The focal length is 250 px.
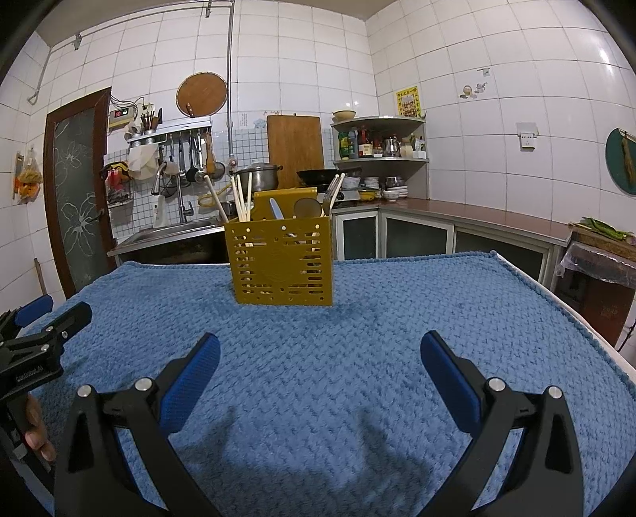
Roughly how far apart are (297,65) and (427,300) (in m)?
2.040

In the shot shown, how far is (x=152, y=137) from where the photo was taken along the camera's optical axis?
1.147 metres

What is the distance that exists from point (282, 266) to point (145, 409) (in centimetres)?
29.5

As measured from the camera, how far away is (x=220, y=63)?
1.242m

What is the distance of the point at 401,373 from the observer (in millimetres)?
213

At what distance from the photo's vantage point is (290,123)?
1.613 m

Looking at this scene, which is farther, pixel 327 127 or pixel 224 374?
pixel 327 127

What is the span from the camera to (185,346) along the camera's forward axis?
10.31 inches

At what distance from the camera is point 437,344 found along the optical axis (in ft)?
0.304

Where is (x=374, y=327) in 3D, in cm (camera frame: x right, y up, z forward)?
(6.9, -8.2, 29.2)

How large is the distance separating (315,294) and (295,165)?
157.2 centimetres

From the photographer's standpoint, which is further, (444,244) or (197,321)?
(444,244)

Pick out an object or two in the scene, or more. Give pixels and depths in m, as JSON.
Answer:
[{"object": "caddy", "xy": [280, 265], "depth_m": 0.343}]

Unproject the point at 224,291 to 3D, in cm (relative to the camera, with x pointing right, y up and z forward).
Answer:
(-16.8, -5.4, 41.4)

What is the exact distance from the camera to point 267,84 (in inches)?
57.52

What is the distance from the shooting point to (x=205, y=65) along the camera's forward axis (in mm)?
1199

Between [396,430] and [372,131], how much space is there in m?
2.000

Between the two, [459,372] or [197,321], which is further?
[197,321]
